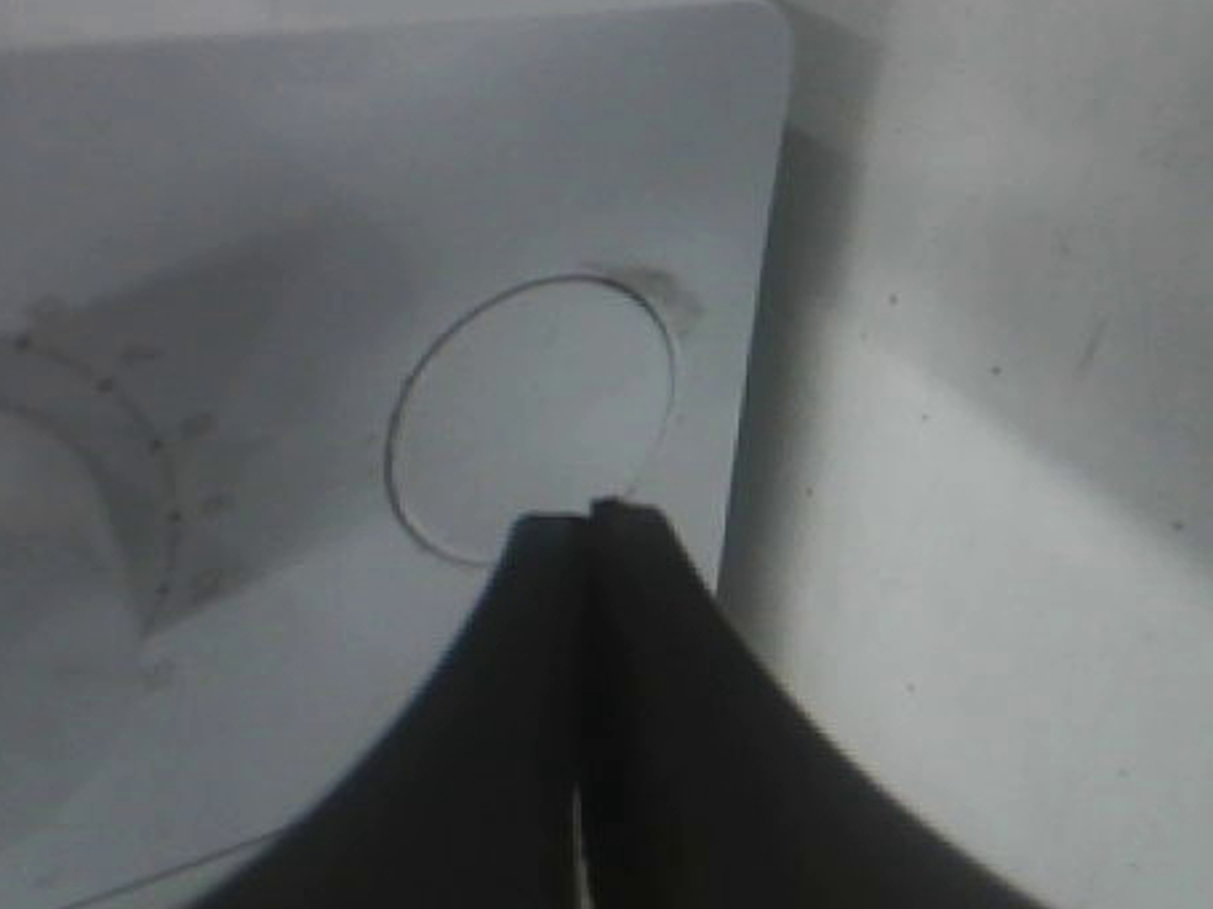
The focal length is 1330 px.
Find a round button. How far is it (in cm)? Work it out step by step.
Location: (531, 417)
Endpoints: (384, 481), (675, 335)
Apparent size = √((675 − 384)² + (481 − 335)²) = 326 px
True size ≈ 3.6 cm
Distance = focal length × true size / apparent size = 1330 × 3.6 / 326 = 14.7 cm
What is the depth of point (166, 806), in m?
0.145
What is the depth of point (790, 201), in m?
0.178
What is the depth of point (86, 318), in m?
0.119
